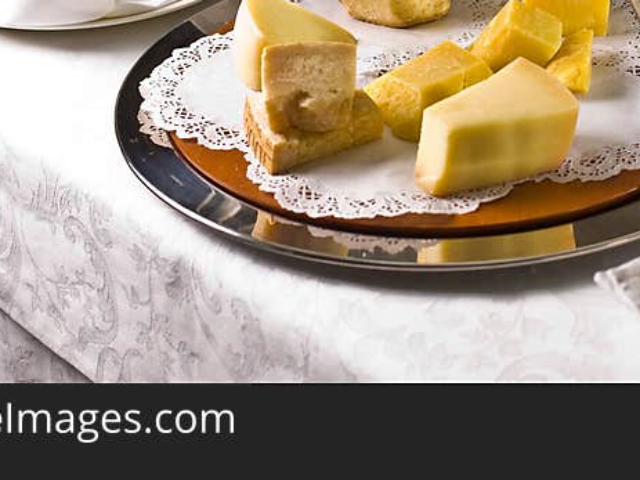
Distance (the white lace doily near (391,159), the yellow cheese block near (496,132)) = 9 centimetres.
